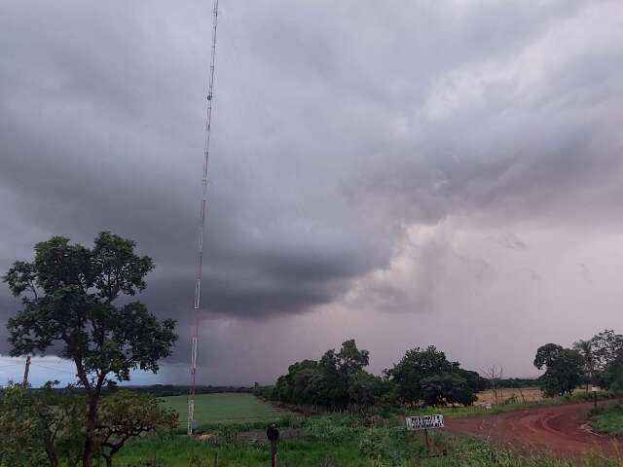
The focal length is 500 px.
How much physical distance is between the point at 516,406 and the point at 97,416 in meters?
46.9

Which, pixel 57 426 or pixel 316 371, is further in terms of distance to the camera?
pixel 316 371

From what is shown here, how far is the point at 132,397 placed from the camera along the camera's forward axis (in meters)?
15.5

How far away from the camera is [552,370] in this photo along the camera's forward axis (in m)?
68.4

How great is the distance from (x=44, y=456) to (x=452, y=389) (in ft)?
211

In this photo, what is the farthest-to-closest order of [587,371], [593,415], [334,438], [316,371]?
[316,371]
[587,371]
[593,415]
[334,438]

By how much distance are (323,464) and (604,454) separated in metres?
10.7

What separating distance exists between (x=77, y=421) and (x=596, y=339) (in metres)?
52.8

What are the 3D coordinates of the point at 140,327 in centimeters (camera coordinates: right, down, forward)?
(-710, 390, 2064)

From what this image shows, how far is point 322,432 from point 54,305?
23.8 metres

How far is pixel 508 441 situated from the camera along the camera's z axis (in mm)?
27609

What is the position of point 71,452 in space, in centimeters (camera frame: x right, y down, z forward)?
(-732, 669, 1515)

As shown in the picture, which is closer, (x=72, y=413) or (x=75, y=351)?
(x=72, y=413)

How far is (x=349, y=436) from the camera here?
112 feet

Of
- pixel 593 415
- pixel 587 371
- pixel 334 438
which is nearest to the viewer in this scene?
pixel 334 438

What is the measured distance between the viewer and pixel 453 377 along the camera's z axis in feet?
233

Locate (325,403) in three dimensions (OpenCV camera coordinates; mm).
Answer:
(1955, 23533, 68812)

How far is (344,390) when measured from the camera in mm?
60438

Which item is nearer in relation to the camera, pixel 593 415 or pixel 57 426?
pixel 57 426

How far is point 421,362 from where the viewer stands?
76.5 metres

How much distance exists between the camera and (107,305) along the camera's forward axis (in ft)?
65.5

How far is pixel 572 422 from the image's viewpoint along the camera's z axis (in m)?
37.9

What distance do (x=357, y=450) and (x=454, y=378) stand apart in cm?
4695
